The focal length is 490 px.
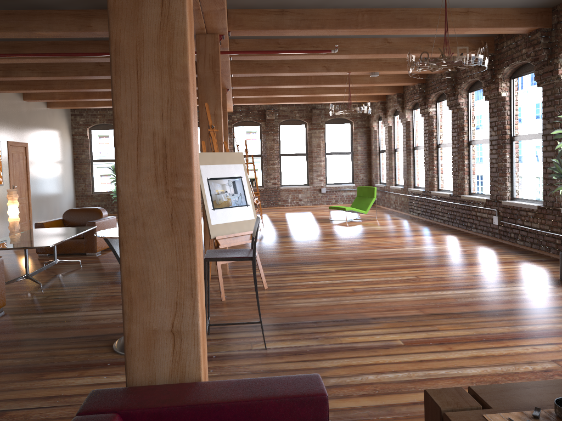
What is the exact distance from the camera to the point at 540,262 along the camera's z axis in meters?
6.39

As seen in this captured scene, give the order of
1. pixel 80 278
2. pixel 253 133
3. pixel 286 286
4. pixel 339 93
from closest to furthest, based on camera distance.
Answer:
pixel 286 286
pixel 80 278
pixel 339 93
pixel 253 133

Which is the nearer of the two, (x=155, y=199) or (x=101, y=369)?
(x=155, y=199)

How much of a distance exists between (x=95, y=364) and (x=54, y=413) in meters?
0.70

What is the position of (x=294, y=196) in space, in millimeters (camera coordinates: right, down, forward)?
(433, 273, 15648)

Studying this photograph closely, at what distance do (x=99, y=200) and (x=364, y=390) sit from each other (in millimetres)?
13614

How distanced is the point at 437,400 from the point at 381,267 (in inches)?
189

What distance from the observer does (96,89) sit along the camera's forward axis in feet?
33.9

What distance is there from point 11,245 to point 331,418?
180 inches

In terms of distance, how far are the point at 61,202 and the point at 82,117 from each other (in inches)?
110

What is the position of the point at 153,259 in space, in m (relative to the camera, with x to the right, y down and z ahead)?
(-0.48, 0.27, 1.85)

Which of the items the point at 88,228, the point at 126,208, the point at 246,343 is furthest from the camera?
the point at 88,228

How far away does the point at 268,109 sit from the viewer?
1541cm

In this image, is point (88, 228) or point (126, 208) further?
point (88, 228)

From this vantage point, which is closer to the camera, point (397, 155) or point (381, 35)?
point (381, 35)

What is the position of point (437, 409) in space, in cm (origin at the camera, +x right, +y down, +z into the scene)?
(54, 77, 169)

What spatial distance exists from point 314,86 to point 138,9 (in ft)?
30.4

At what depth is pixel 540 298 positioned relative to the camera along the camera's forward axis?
4793 millimetres

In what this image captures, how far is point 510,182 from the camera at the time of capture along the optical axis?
7996 mm

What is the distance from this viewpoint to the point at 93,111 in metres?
14.9

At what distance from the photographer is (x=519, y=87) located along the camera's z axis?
25.4 ft

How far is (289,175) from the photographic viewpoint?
15.8 m

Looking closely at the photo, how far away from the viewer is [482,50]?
4737 mm
